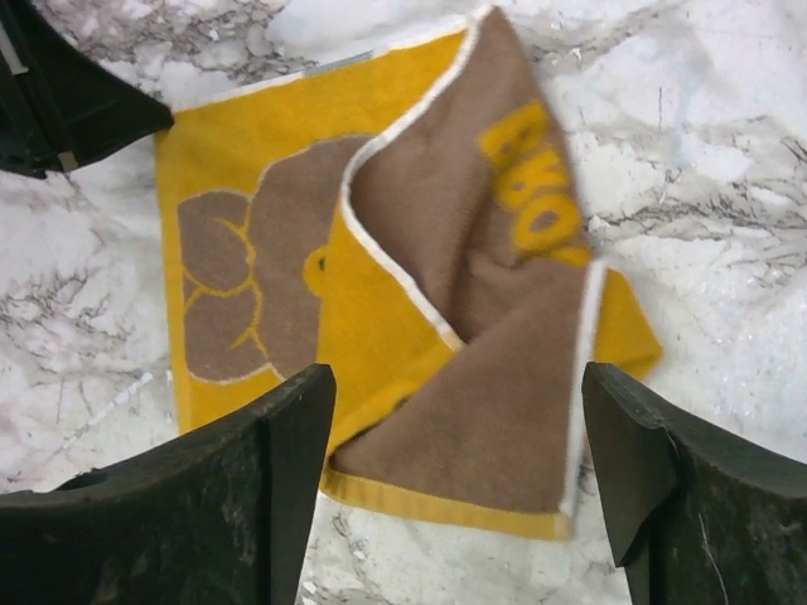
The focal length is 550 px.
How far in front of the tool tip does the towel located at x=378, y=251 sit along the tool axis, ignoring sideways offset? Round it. roughly 13 centimetres
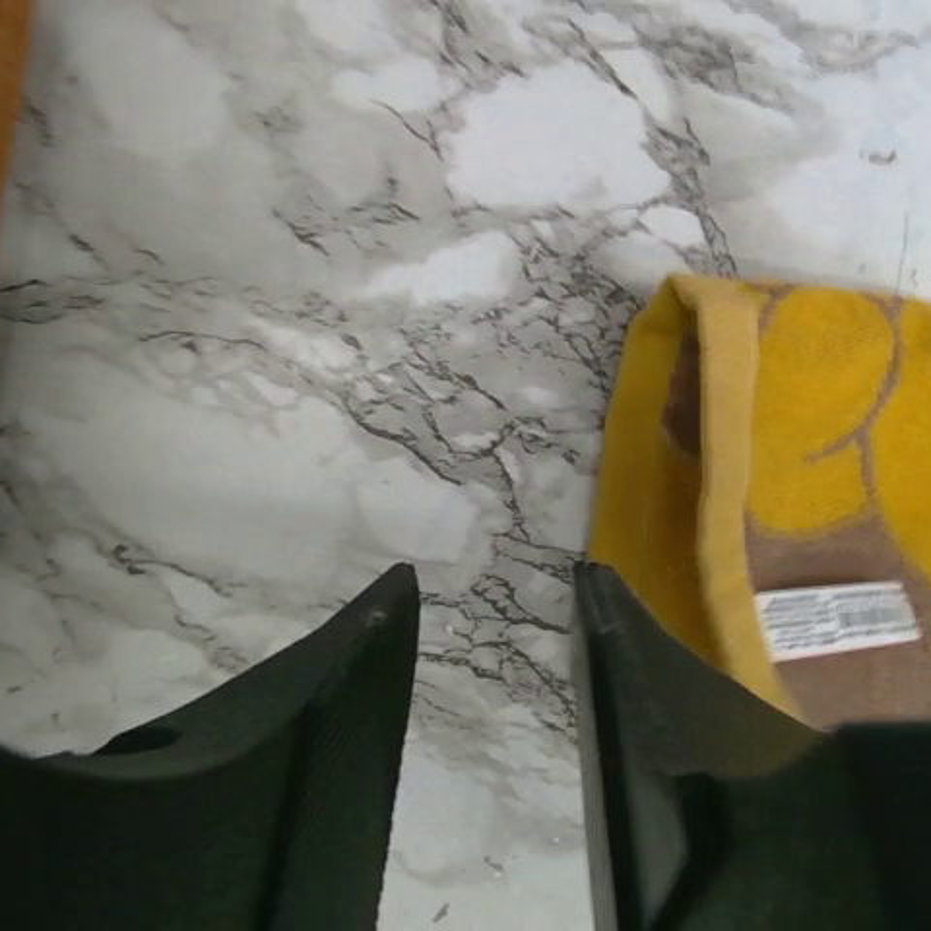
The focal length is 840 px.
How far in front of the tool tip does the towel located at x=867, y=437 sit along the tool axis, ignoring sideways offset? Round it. roughly 7 centimetres
